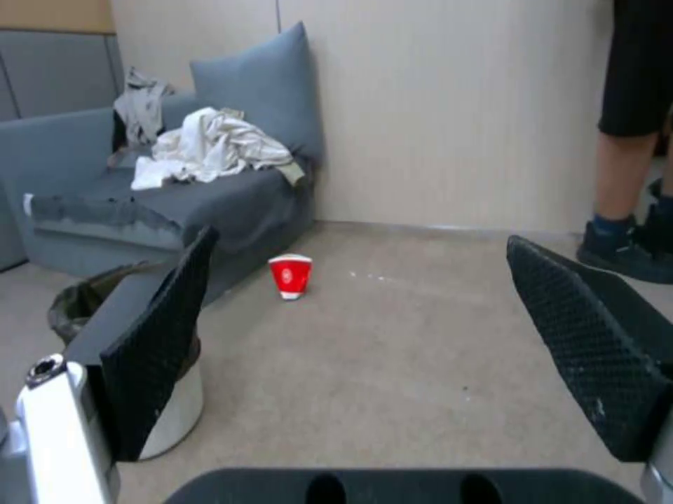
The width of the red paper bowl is 12.5cm.
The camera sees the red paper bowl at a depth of 113.8cm.
